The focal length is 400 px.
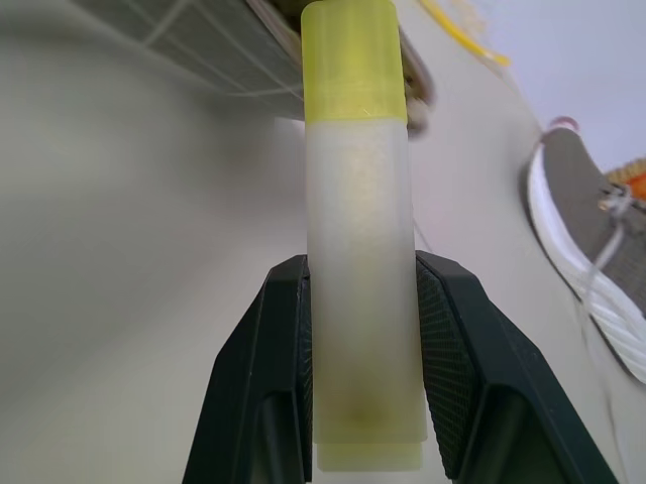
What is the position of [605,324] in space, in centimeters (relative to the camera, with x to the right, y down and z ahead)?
(27.4, 7.8, 37.9)

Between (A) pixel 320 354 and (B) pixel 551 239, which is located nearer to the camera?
(A) pixel 320 354

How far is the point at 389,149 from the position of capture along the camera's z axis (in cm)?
8.9

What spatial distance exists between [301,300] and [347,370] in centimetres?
2.0

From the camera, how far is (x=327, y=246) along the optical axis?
0.087 m

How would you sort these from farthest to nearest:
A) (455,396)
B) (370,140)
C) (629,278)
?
(629,278) > (370,140) > (455,396)

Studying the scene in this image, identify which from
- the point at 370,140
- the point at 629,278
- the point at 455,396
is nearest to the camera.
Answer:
the point at 455,396

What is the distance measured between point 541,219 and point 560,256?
0.039m

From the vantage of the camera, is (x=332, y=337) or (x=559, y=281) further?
(x=559, y=281)

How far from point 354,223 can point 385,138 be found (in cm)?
2.1

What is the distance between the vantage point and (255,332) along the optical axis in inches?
2.61

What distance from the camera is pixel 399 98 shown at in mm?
93

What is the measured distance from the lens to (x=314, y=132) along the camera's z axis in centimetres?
9.2

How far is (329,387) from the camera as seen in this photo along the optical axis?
3.23 inches

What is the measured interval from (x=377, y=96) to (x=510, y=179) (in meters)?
0.370

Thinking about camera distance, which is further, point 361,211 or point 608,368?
point 608,368

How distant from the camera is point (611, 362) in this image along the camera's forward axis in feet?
1.234

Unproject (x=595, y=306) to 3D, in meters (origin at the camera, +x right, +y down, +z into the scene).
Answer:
(0.261, 0.060, 0.375)

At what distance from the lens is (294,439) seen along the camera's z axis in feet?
0.201

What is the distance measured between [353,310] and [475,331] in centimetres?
2.7

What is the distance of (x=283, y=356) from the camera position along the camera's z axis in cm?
6.2

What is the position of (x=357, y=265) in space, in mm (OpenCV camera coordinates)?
(8, 5, 84)
